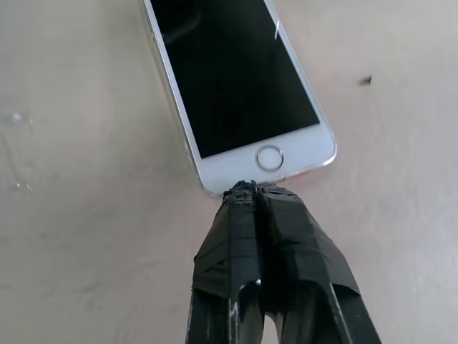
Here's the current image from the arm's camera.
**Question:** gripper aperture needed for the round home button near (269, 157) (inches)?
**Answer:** It measures about 0.4 inches.

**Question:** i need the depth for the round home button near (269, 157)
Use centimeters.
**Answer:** It's roughly 11.8 centimeters from the lens.

